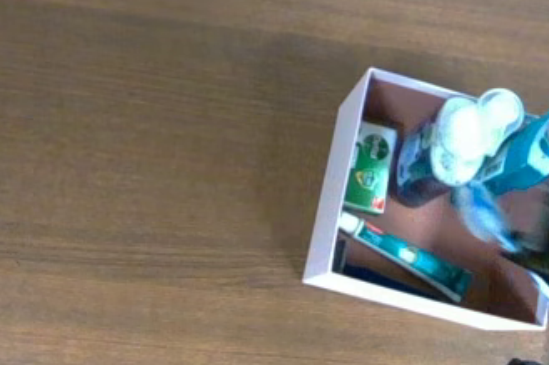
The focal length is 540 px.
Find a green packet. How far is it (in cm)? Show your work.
Location: (374, 145)
Edge pixels: (363, 210), (379, 125)
Size in pixels = √((379 - 363)² + (210 - 125)²) = 86 px
Actual size ≈ 8.9 cm
Depth = focal length · actual size / size in pixels = 540 · 8.9 / 86 = 55.9 cm
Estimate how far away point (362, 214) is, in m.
0.541
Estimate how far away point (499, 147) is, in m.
0.472
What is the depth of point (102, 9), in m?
0.567
